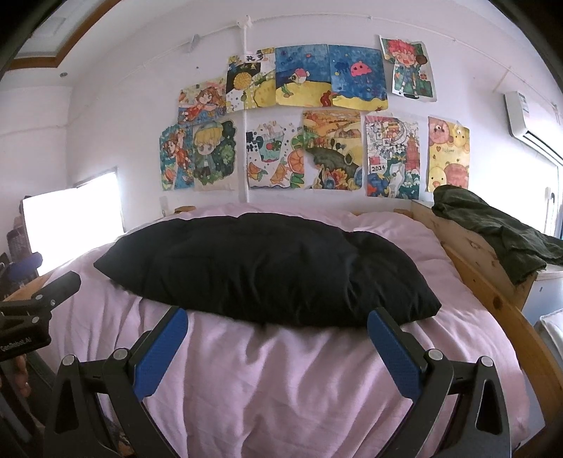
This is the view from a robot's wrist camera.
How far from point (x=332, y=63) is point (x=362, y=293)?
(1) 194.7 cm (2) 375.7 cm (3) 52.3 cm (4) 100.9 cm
4
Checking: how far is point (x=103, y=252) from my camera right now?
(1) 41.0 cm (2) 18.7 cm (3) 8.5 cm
1
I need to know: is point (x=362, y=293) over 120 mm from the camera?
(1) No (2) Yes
2
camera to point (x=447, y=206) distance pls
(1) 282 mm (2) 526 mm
2
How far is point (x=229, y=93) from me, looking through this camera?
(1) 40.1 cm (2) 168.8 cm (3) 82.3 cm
3
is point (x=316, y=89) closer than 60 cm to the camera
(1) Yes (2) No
2
